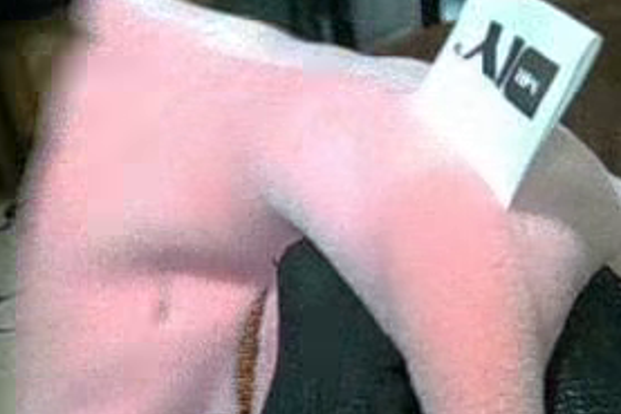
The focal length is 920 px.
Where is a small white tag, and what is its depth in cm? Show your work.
Position in the image: (512, 74)
Edges: (459, 152), (544, 3)
Size in the image = √((544 - 459)² + (152 - 3)²) = 172 px
True size ≈ 1.3 cm
Depth = focal length · true size / size in the image = 920 · 1.3 / 172 = 7.0 cm
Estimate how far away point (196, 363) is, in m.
0.119
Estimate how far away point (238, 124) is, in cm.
11.2
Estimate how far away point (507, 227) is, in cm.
6.8
